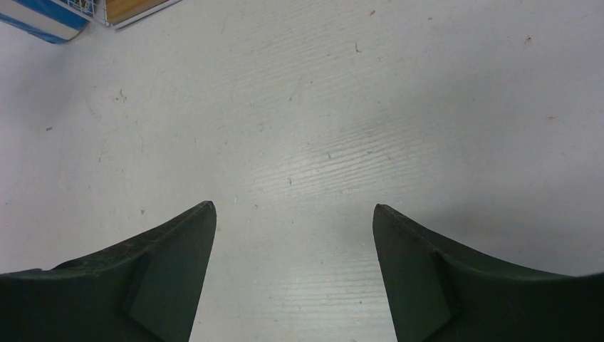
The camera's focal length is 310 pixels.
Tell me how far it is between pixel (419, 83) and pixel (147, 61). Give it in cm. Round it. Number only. 27
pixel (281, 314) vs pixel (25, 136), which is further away pixel (25, 136)
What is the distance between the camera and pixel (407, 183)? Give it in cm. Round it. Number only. 22
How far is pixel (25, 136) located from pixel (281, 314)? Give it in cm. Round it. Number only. 40
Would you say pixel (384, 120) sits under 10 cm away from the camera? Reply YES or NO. NO
